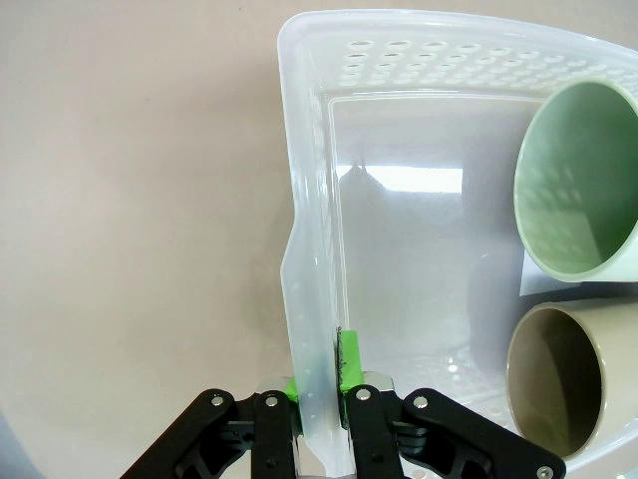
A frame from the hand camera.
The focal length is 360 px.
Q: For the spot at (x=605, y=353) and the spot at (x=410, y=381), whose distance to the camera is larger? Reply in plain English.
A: Looks like the spot at (x=410, y=381).
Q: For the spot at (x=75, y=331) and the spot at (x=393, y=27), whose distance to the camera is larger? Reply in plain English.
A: Looks like the spot at (x=75, y=331).
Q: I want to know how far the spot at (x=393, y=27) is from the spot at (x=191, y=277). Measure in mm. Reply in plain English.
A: It's about 164 millimetres.
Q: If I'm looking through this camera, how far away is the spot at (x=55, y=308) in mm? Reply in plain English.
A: Depth: 210 millimetres.
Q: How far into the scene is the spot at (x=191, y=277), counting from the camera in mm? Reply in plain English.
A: About 198 millimetres.
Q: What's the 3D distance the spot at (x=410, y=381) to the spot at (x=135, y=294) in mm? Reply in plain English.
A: Best guess: 180 millimetres.
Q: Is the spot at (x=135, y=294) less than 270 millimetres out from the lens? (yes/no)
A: yes
